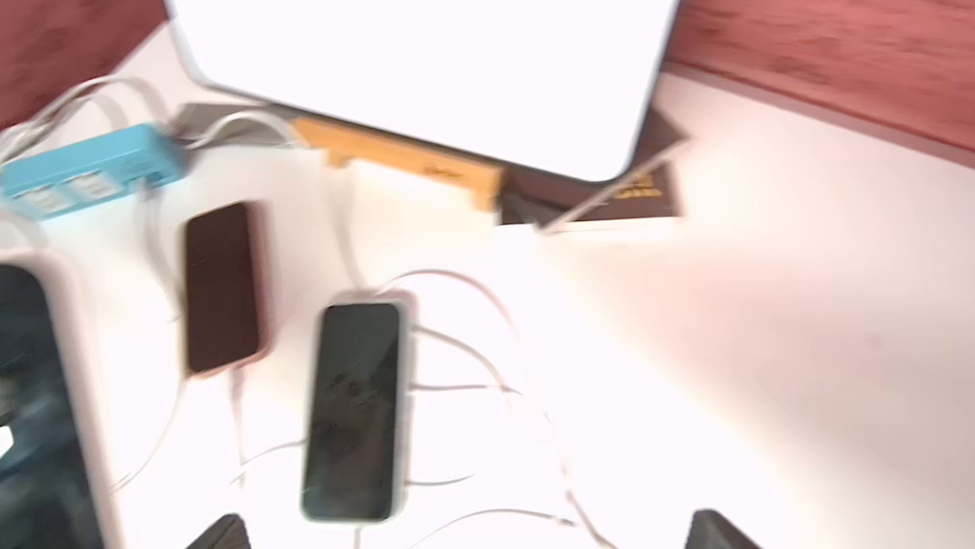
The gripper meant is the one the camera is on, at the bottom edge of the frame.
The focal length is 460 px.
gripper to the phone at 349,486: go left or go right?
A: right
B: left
B
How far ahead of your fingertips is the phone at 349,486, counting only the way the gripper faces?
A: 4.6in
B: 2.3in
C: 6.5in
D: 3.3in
C
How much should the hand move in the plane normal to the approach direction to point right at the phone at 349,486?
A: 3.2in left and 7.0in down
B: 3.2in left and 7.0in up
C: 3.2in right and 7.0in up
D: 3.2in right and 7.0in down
A
